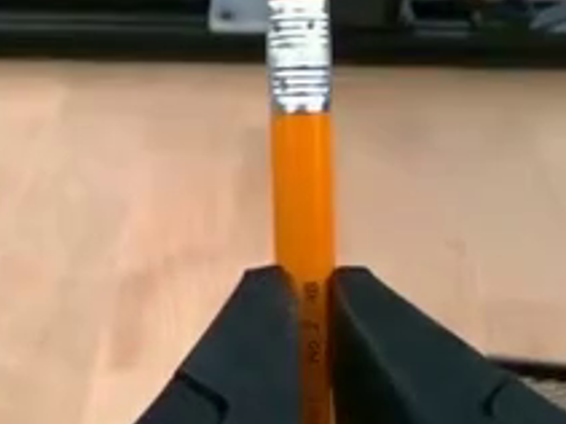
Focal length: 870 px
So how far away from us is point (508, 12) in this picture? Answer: approx. 49.0 cm
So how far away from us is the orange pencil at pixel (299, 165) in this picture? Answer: approx. 10.4 cm
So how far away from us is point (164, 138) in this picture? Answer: approx. 42.1 cm
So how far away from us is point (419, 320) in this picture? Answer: approx. 9.1 cm
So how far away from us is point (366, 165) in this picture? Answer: approx. 40.7 cm
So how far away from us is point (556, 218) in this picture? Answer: approx. 38.0 cm
